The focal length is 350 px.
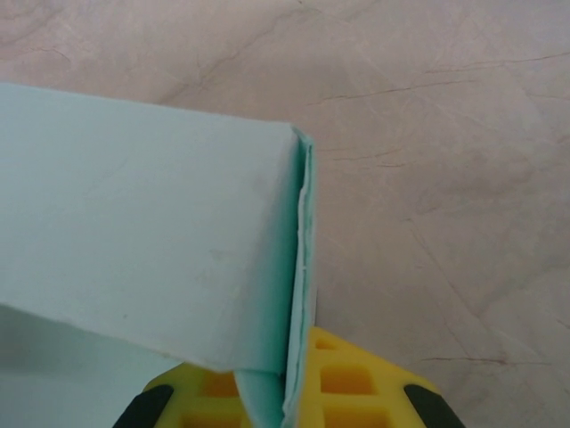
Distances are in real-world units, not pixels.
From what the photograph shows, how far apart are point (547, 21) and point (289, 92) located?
11.1 cm

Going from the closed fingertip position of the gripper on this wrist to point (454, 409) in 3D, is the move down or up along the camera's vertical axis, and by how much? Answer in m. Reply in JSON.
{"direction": "down", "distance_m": 0.032}

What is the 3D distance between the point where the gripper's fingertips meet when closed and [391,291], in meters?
0.060

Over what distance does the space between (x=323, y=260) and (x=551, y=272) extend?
3.17 inches

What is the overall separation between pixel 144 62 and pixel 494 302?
0.226 metres

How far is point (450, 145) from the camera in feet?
0.467

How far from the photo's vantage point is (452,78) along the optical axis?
0.490ft

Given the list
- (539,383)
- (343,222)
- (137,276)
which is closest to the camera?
(137,276)

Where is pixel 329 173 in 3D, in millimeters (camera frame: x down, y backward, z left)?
(-19, -157, -22)

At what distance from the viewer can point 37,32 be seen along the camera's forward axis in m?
0.269

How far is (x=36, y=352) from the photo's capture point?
0.157 metres

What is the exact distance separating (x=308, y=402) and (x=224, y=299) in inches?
0.87

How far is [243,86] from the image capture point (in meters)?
0.187

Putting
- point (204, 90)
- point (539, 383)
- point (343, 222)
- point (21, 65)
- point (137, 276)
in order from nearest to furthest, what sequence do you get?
point (137, 276) < point (539, 383) < point (343, 222) < point (204, 90) < point (21, 65)

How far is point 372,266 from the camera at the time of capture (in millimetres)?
141

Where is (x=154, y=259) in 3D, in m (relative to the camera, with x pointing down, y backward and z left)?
(0.008, -0.064, 0.023)

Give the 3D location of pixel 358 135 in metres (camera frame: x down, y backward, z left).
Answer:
(-0.036, -0.157, -0.035)

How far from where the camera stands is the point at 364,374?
6.8cm

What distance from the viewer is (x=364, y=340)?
0.134 meters

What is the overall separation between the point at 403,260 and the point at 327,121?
0.237 ft

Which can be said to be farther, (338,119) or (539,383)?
(338,119)

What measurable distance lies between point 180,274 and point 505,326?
0.116 meters

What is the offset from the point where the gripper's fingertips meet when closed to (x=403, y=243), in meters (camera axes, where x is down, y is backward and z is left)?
(-0.024, -0.046, -0.047)

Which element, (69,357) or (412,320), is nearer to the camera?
(412,320)

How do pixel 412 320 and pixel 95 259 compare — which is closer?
pixel 95 259

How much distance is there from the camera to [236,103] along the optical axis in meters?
0.185

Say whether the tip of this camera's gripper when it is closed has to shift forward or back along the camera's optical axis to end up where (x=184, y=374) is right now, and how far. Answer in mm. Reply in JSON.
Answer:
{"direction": "back", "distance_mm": 26}
